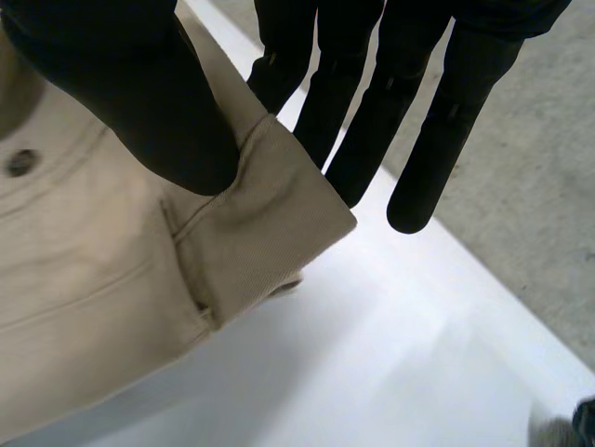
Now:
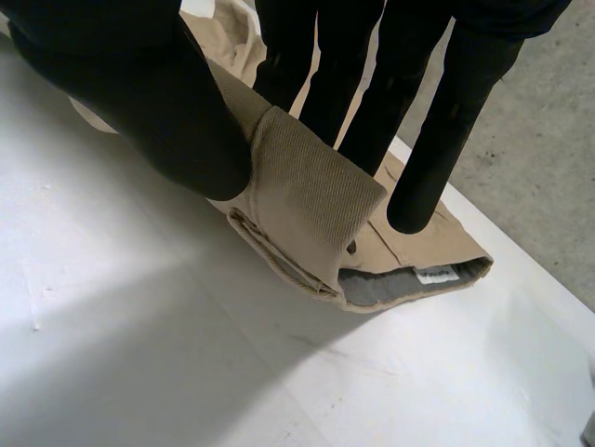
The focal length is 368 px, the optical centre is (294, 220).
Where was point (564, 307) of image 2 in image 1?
[523, 339]
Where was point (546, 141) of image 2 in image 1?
[511, 151]
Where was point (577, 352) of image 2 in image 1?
[521, 394]
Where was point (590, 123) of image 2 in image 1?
[558, 132]
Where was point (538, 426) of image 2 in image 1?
out of view
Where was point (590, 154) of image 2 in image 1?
[559, 166]
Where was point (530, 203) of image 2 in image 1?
[496, 220]
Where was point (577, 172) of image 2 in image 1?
[545, 187]
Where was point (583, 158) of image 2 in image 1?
[551, 171]
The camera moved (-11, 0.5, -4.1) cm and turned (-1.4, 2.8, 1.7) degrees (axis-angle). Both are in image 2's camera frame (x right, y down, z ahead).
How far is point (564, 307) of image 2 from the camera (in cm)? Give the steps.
Match in image 1: (523, 339)
Lens distortion: small
Corrected for the turn = (523, 339) rotated by (1.4, -2.8, -1.7) degrees = (500, 320)
Shift in x = 500 - 564 = -64 px
Pixels from centre = 500 - 294 = 206 px
Depth = (focal length * move right - pixels from centre * move ahead) / shift = (368 * (-11) - 206 * (-4.1)) / (-64) = (-4048 - (-844.6)) / (-64) = -3203.4 / (-64) = 50.1 cm
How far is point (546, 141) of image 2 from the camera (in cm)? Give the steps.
Match in image 1: (511, 151)
Lens distortion: small
Corrected for the turn = (511, 151) rotated by (1.4, -2.8, -1.7) degrees = (486, 138)
Shift in x = 486 - 546 = -60 px
Pixels from centre = 486 - 294 = 192 px
Depth = (focal length * move right - pixels from centre * move ahead) / shift = (368 * (-11) - 192 * (-4.1)) / (-60) = (-4048 - (-787.2)) / (-60) = -3260.8 / (-60) = 54.3 cm
